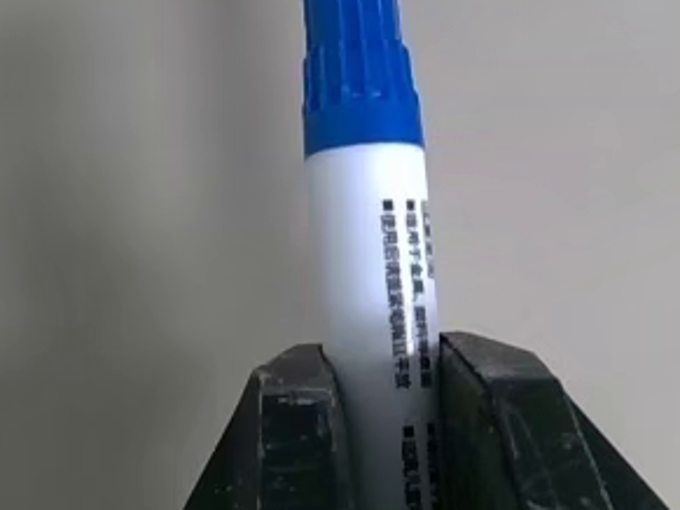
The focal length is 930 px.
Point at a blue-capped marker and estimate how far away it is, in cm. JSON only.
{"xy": [365, 136], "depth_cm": 9.8}
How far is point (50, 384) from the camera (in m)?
0.13
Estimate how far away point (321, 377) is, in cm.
8.9
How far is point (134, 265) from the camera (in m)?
0.13
